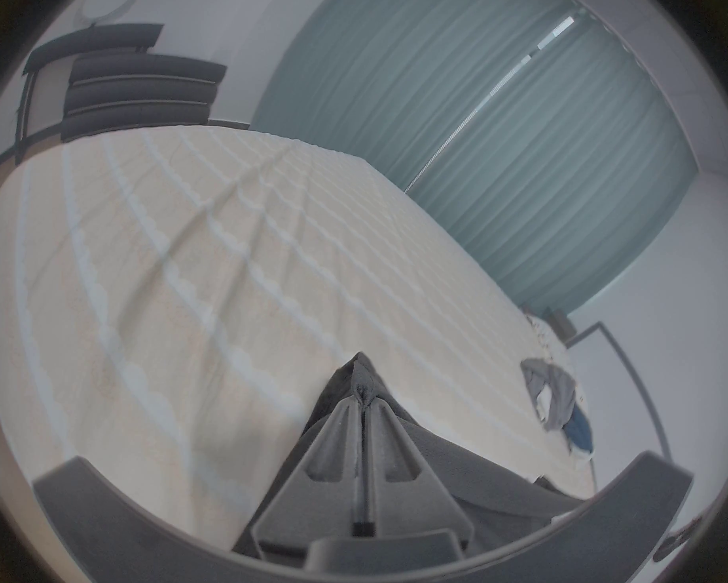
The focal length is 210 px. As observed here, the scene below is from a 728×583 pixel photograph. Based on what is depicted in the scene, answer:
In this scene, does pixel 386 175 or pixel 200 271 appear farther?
pixel 386 175

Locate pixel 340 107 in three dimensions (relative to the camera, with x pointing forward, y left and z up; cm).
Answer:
(125.3, 17.9, 141.5)

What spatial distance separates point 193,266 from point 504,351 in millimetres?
692

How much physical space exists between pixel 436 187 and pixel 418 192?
137mm

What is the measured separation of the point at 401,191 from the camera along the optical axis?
1071 millimetres

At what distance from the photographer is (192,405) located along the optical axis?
0.334ft

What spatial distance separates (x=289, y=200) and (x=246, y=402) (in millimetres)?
320

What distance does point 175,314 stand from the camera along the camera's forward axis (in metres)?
0.13

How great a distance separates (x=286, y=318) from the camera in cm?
19.4

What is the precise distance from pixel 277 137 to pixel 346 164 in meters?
0.31

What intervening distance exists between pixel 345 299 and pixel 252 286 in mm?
115

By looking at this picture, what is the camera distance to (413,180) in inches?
53.14

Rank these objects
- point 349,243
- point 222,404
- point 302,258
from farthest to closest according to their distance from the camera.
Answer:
point 349,243, point 302,258, point 222,404

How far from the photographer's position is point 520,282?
54.92 inches

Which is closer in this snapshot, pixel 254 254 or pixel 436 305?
pixel 254 254

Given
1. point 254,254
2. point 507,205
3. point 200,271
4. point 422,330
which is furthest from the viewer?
point 507,205

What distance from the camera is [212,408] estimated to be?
10.9 cm

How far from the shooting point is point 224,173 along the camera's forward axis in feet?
0.90

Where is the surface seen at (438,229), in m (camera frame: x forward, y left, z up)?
(0.983, -0.375, 0.314)

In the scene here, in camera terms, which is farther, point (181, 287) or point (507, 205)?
point (507, 205)

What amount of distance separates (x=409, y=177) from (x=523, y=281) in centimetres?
119.5

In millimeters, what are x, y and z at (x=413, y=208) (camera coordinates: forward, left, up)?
(937, -239, 398)

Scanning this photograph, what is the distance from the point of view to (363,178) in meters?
0.74
